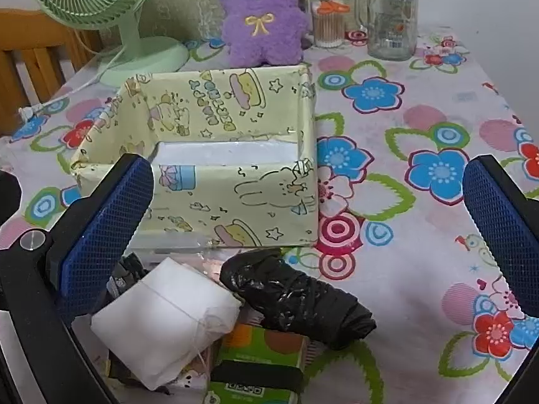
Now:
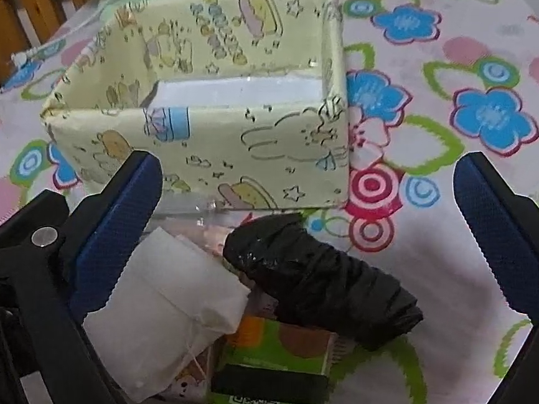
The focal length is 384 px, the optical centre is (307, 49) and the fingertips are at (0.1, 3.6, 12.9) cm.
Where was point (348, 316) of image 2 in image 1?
[316, 323]
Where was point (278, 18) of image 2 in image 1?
[262, 94]
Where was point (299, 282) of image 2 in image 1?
[279, 298]
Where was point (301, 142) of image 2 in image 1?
[279, 193]
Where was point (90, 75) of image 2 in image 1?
[107, 136]
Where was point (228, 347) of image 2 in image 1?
[223, 348]
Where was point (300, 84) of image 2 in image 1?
[280, 147]
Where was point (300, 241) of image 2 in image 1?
[279, 268]
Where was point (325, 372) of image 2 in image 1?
[300, 366]
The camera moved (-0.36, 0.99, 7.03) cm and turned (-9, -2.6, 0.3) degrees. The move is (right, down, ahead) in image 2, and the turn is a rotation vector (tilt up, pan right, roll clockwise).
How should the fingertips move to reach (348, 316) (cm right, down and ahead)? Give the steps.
Match in image 1: (316, 323)
Lens distortion: too large to triangulate
Estimated depth ≈ 15.7 cm
Right of the camera ≈ 2.1 cm
Down from the camera ≈ 13.3 cm
From the fingertips = (right, down, depth) - fingertips = (2.1, 13.3, 15.7) - (0.1, 3.6, 12.9) = (2.0, 9.7, 2.8) cm
Is that point where the fingertips would close? no
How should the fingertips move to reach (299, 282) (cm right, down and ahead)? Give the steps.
Match in image 1: (279, 298)
Lens distortion: too large to triangulate
Estimated depth ≈ 17.7 cm
Right of the camera ≈ -0.4 cm
Down from the camera ≈ 12.4 cm
From the fingertips = (right, down, depth) - fingertips = (-0.4, 12.4, 17.7) - (0.1, 3.6, 12.9) = (-0.5, 8.8, 4.8) cm
Is that point where the fingertips would close? no
